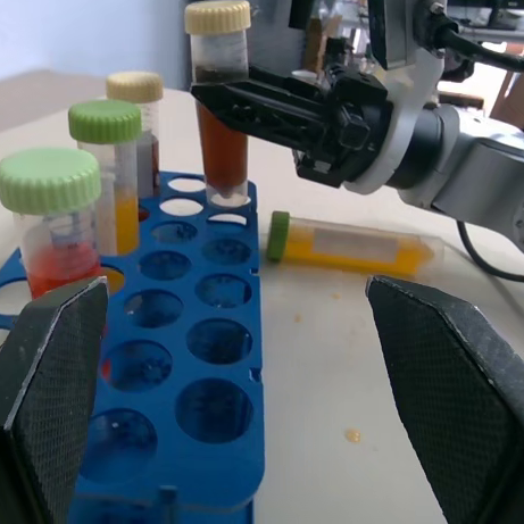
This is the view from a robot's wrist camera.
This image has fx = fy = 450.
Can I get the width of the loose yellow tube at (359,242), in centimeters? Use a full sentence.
The physical width of the loose yellow tube at (359,242) comes out to 3.2 centimeters.
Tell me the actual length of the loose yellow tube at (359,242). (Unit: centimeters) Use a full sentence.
A ruler laid along the loose yellow tube at (359,242) would read about 10.9 centimeters.
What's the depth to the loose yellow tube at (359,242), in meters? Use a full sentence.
The z-distance from the camera to the loose yellow tube at (359,242) is 0.304 meters.
